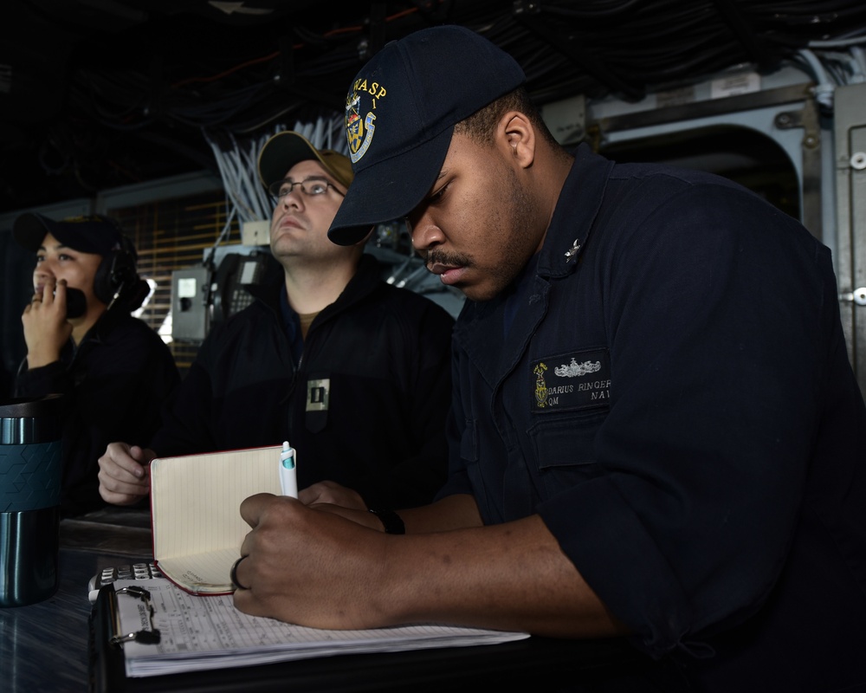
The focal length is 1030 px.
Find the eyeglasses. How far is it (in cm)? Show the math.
Pixel: (305, 188)
Endpoints: (268, 189), (336, 187)
Span in the image = √((336 - 268)² + (189 - 187)²) = 68 px
Actual span ≈ 14.2 cm
Depth = focal length × actual span / span in the image = 1030 × 14.2 / 68 = 215.1 cm
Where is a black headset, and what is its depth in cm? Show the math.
Pixel: (120, 275)
Endpoints: (114, 222), (127, 309)
Span in the image = √((127 - 114)² + (309 - 222)²) = 88 px
Actual span ≈ 20.9 cm
Depth = focal length × actual span / span in the image = 1030 × 20.9 / 88 = 244.6 cm
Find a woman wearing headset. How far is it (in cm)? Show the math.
Pixel: (91, 346)
Endpoints: (73, 218), (101, 504)
Span in the image = √((101 - 73)² + (504 - 218)²) = 287 px
Actual span ≈ 66.3 cm
Depth = focal length × actual span / span in the image = 1030 × 66.3 / 287 = 237.9 cm
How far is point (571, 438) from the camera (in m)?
1.22
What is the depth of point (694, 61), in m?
2.18
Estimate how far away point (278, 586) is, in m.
1.11
